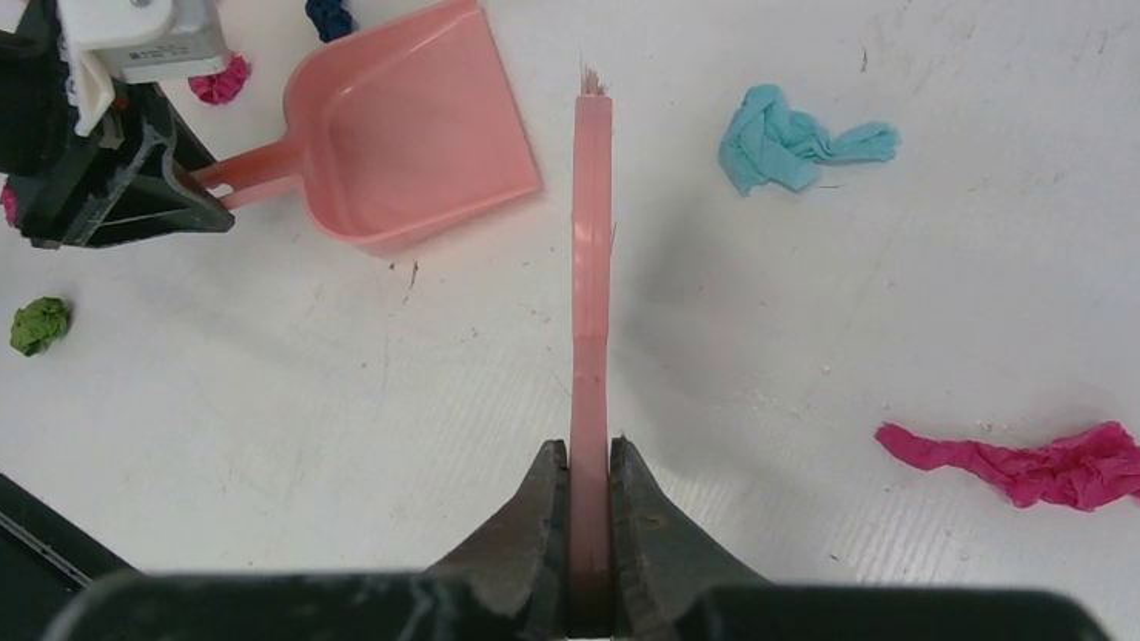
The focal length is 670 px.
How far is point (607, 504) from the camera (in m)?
0.111
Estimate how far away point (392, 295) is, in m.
0.390
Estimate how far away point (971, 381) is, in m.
0.290
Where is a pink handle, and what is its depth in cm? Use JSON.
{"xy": [259, 173], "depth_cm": 37.1}
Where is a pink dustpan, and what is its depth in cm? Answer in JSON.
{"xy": [399, 153], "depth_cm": 40.5}
